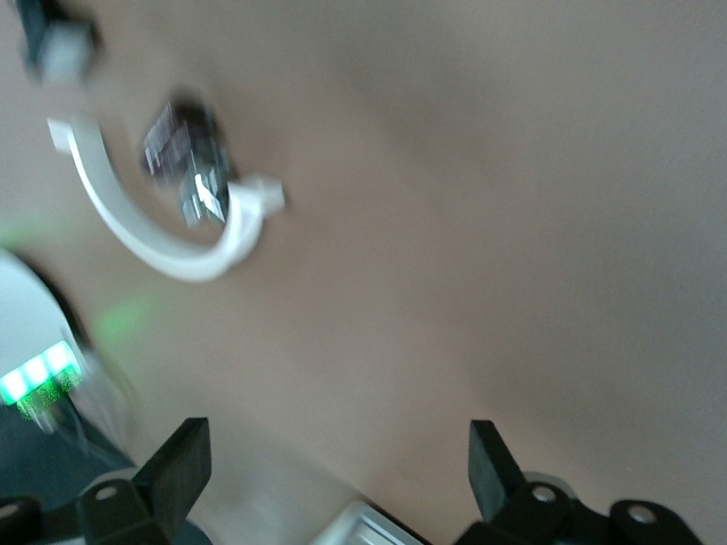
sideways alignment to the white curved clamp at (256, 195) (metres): left by 0.061
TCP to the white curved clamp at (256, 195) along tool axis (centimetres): 12.8
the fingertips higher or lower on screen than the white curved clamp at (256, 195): lower
